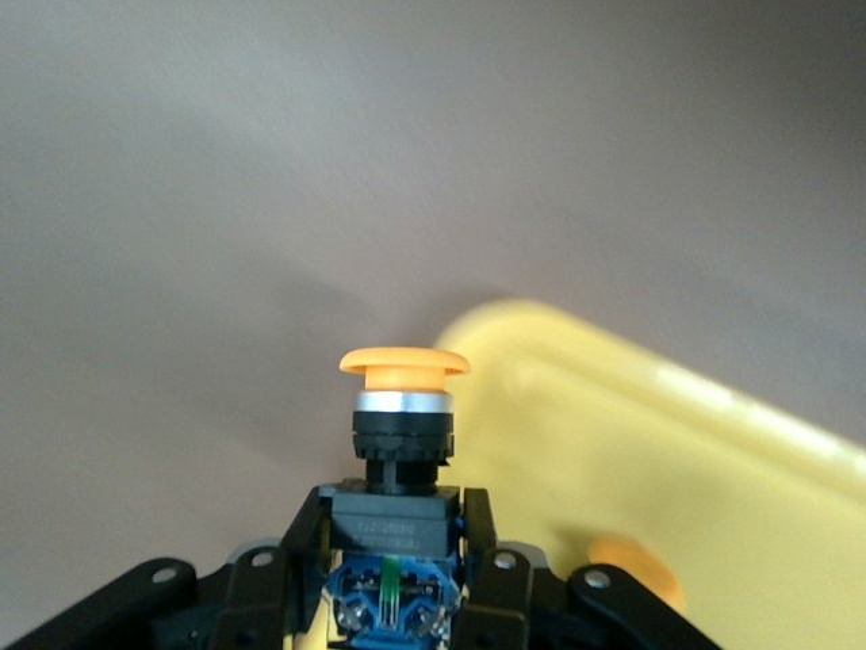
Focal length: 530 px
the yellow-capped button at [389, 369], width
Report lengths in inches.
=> 0.5
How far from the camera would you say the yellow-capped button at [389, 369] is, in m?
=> 0.148
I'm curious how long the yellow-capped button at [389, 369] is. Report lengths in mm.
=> 37
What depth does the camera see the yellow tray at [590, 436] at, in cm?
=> 23.6
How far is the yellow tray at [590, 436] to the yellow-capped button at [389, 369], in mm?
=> 126
